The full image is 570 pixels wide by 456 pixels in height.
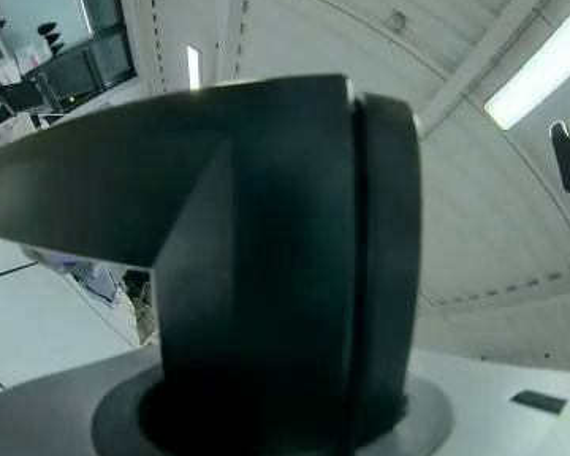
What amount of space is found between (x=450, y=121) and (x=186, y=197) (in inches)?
79.79

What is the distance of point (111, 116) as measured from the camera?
65 mm

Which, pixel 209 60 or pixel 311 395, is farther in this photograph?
pixel 209 60

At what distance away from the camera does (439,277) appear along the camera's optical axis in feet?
8.76

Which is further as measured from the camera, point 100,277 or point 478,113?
point 478,113

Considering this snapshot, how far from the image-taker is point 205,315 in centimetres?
7.0

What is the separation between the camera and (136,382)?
0.07 metres

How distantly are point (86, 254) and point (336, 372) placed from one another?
0.09m

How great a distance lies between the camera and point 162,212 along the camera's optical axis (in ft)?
0.22

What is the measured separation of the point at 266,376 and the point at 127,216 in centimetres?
6.9

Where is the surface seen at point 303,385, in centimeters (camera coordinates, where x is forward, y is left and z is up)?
(7.3, -0.7, -5.3)

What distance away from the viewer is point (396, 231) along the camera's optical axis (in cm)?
7.2

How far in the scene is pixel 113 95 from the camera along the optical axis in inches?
126.87

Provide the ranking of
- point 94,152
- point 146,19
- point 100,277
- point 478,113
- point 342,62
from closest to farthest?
1. point 94,152
2. point 100,277
3. point 478,113
4. point 342,62
5. point 146,19

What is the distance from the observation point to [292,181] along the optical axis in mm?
69

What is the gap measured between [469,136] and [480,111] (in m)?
0.21

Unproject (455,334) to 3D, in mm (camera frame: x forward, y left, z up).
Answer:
(3026, -2517, -1582)

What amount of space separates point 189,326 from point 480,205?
7.909 ft

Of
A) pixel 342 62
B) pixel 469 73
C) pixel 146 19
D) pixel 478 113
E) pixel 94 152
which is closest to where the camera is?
pixel 94 152

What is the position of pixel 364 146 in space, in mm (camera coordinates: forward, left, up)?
(72, -25, 26)

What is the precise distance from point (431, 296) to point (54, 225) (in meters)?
3.73

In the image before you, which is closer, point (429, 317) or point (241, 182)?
point (241, 182)

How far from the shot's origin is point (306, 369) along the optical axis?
7.2 centimetres
